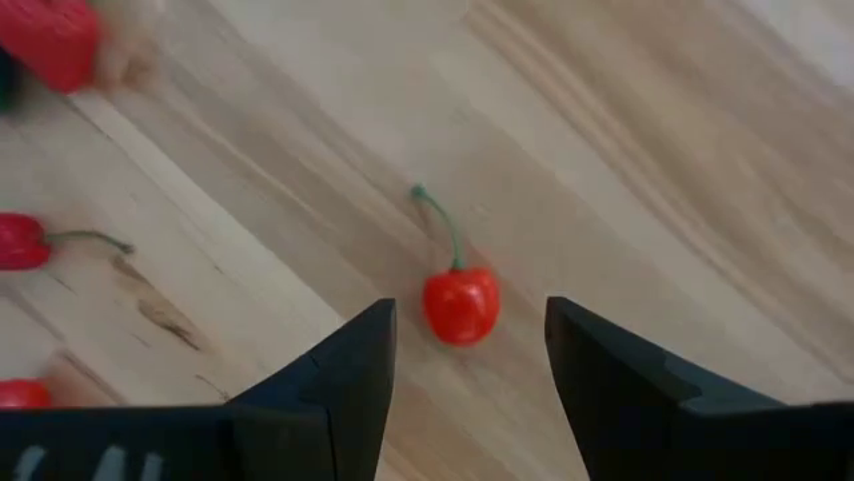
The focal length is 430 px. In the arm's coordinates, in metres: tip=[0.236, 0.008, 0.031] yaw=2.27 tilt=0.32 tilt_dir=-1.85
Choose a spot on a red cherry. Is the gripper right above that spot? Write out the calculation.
Red cherry: at (459, 306)
Where the gripper would land: (483, 295)
Error right in the image ~ -0.008 m
Error up in the image ~ -0.003 m
Image right, in the arm's axes = (cos(yaw), sin(yaw)) = (cos(2.27), sin(2.27)) = (-0.644, 0.765)
Image up, in the arm's axes = (-sin(yaw), cos(yaw)) = (-0.765, -0.644)
Move = error right * image right + error up * image up = -0.008 * (-0.644, 0.765) + (-0.003) * (-0.765, -0.644) = (0.007, -0.004) m
New position = tip + move = (0.236, 0.008) + (0.007, -0.004) = (0.243, 0.004) m
Distance to move = sqrt(0.007**2 + (-0.004)**2) = 0.008 m
Lined up (within 0.02 m)? 0.008 < 0.02, so yes
